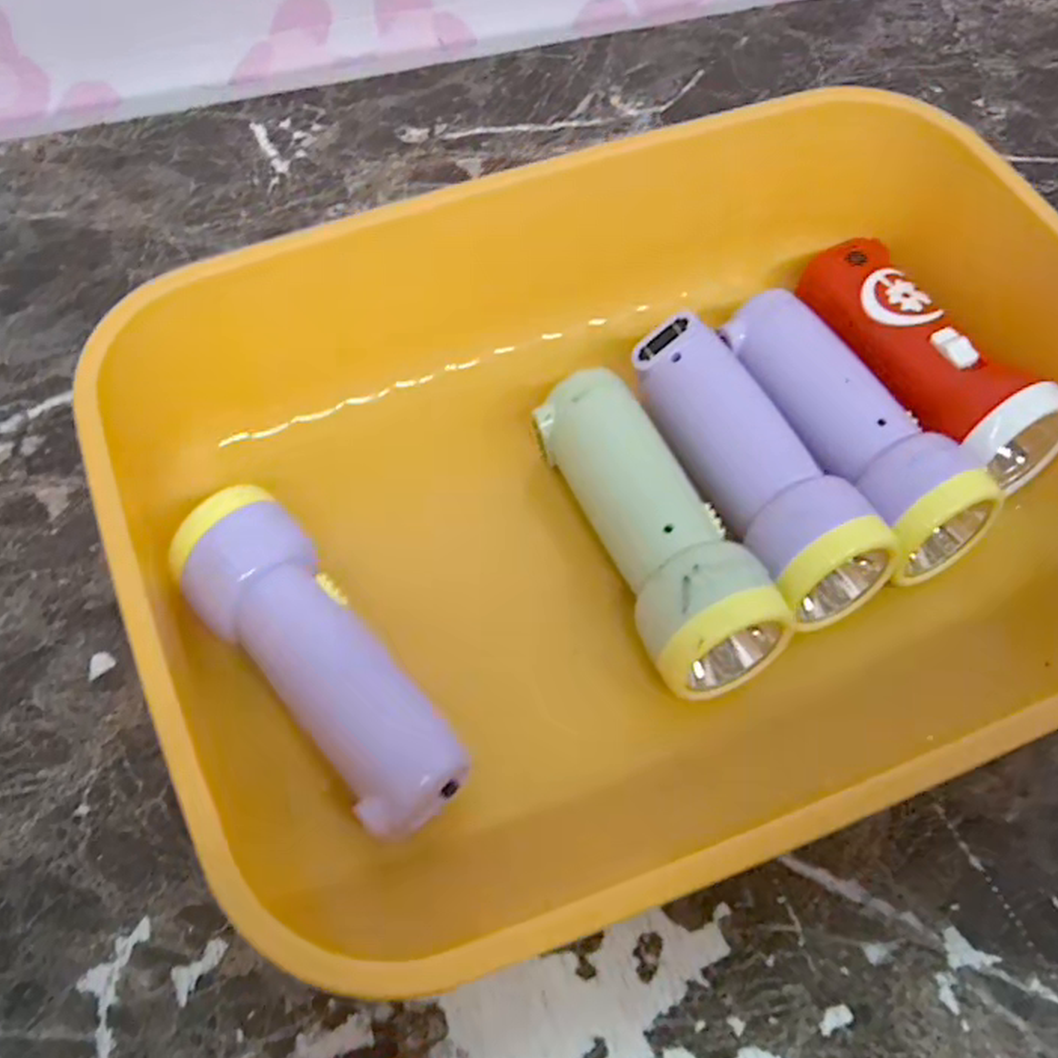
Operator: Hey, how wide's the lilac flashlight at (244, 561) in inches? Just the number.
Robot: 1.4
Operator: Whats the length of the lilac flashlight at (244, 561)
Report lengths in inches. Just the number.
Robot: 4.8
Operator: How much is the distance from the storage box at (335, 366) to the lilac flashlight at (244, 561) in inches? Just the number.
Robot: 4.1
